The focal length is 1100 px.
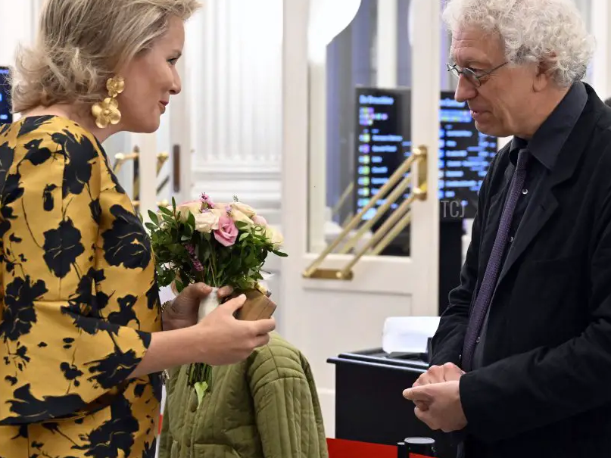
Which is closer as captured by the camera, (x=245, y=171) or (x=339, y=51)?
(x=339, y=51)

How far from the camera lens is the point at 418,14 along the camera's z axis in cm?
579

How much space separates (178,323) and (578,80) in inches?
33.8

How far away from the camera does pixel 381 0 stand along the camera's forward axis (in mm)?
6069

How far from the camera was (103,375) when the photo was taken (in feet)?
5.36

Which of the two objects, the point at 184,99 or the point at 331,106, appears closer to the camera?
the point at 184,99

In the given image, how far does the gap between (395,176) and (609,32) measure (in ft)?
4.33

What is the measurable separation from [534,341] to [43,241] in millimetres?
866

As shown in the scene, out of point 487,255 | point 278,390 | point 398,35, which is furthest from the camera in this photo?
point 398,35

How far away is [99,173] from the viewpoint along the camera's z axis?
1.66m

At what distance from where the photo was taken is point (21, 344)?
63.7 inches

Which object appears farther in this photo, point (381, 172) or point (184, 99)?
point (381, 172)

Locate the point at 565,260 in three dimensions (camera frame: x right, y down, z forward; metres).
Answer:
(0.44, 0.05, 1.90)

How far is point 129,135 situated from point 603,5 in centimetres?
258

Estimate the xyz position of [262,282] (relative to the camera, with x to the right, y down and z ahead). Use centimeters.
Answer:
(-8, 10, 203)

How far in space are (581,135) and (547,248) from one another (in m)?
0.21

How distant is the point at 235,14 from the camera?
7407 millimetres

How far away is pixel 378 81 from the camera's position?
6.11 meters

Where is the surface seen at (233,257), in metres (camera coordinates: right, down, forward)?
(-0.13, 0.05, 1.98)

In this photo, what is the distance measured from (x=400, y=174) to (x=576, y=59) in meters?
3.85

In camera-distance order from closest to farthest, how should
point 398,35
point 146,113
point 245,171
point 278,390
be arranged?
point 146,113, point 278,390, point 398,35, point 245,171

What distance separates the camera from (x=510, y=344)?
6.42 ft

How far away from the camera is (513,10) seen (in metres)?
1.99
